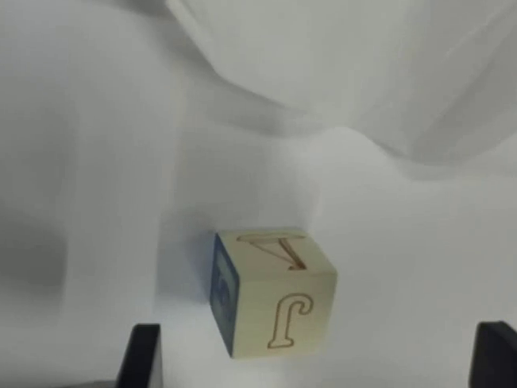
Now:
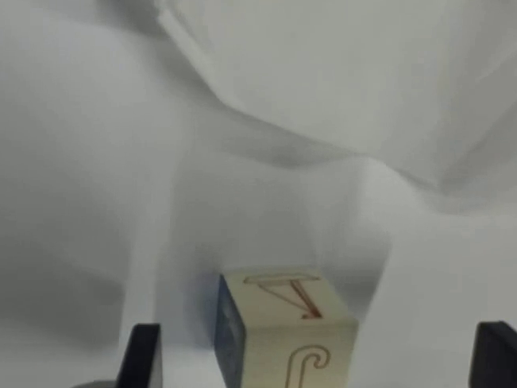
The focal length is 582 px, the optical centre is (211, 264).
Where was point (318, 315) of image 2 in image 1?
[302, 267]
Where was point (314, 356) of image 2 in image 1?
[299, 303]
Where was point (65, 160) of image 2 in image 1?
[80, 127]
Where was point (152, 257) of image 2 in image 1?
[155, 217]
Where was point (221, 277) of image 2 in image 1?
[216, 235]
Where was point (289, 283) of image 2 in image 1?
[277, 241]
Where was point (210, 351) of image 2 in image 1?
[205, 304]
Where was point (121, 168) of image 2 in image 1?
[129, 136]
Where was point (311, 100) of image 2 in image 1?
[298, 75]
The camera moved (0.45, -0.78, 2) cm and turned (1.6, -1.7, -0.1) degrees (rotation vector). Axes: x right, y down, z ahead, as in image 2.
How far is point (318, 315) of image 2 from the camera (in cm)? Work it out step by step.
Same point in image 1: (302, 267)
Lens distortion: small
With the camera's turn undone = (302, 267) rotated by (-1.6, 1.7, 0.1) degrees = (320, 283)
Disparity in y = 283 − 315 = -32 px
Pixels from centre = 283 − 264 = 19 px
Depth = (focal length × move down − pixels from centre × move ahead) ÷ disparity = (582 × (-0.78) − 19 × 2) ÷ (-32) = (-453.96 − 38) ÷ (-32) = -491.96 ÷ (-32) = 15.4 cm
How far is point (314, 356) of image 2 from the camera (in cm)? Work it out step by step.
Same point in image 1: (299, 303)
Lens distortion: small
With the camera's turn undone = (299, 303) rotated by (-1.6, 1.7, 0.1) degrees = (317, 320)
Disparity in y = 320 − 356 = -36 px
Pixels from centre = 320 − 264 = 56 px
Depth = (focal length × move down − pixels from centre × move ahead) ÷ disparity = (582 × (-0.78) − 56 × 2) ÷ (-36) = (-453.96 − 112) ÷ (-36) = -565.96 ÷ (-36) = 15.7 cm
